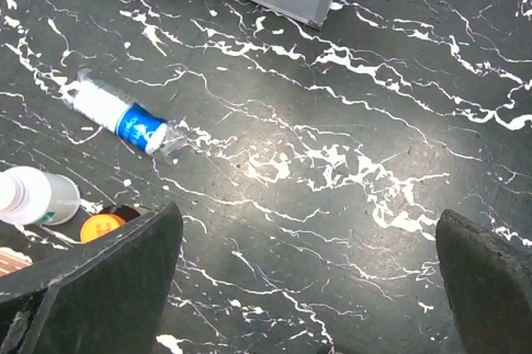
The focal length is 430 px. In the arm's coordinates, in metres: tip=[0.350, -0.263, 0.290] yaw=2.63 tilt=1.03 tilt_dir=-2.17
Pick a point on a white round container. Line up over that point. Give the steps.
White round container: pixel (23, 194)
Going straight down, the gripper lands at: (273, 225)
Gap right in the image: about -0.189 m
Gap up in the image: about 0.021 m
Image right, in the arm's axes = (cos(yaw), sin(yaw)) = (cos(2.63), sin(2.63)) = (-0.872, 0.490)
Image up, in the arm's axes = (-sin(yaw), cos(yaw)) = (-0.490, -0.872)
Move = gap right * image right + gap up * image up = -0.189 * (-0.872, 0.490) + 0.021 * (-0.490, -0.872) = (0.155, -0.111) m
Goal = tip + move = (0.350, -0.263) + (0.155, -0.111) = (0.505, -0.374) m
Length of the move = sqrt(0.155^2 + (-0.111)^2) = 0.191 m
Lined up to begin with (within 0.02 m)? 0.191 >= 0.02, so no
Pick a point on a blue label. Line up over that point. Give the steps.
Blue label: pixel (137, 125)
Going straight down, the gripper lands at: (273, 225)
Gap right in the image: about -0.125 m
Gap up in the image: about 0.088 m
Image right, in the arm's axes = (cos(yaw), sin(yaw)) = (cos(2.63), sin(2.63)) = (-0.872, 0.490)
Image up, in the arm's axes = (-sin(yaw), cos(yaw)) = (-0.490, -0.872)
Move = gap right * image right + gap up * image up = -0.125 * (-0.872, 0.490) + 0.088 * (-0.490, -0.872) = (0.066, -0.138) m
Goal = tip + move = (0.350, -0.263) + (0.066, -0.138) = (0.416, -0.401) m
Length of the move = sqrt(0.066^2 + (-0.138)^2) = 0.153 m
Lined up to begin with (within 0.02 m)? 0.153 >= 0.02, so no
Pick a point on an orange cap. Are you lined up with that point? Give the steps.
Orange cap: pixel (108, 220)
Going straight down, the gripper lands at: (273, 225)
Gap right in the image: about -0.123 m
Gap up in the image: about 0.002 m
Image right, in the arm's axes = (cos(yaw), sin(yaw)) = (cos(2.63), sin(2.63)) = (-0.872, 0.490)
Image up, in the arm's axes = (-sin(yaw), cos(yaw)) = (-0.490, -0.872)
Move = gap right * image right + gap up * image up = -0.123 * (-0.872, 0.490) + 0.002 * (-0.490, -0.872) = (0.106, -0.062) m
Goal = tip + move = (0.350, -0.263) + (0.106, -0.062) = (0.456, -0.325) m
Length of the move = sqrt(0.106^2 + (-0.062)^2) = 0.123 m
Lined up (within 0.02 m)? 0.123 >= 0.02, so no
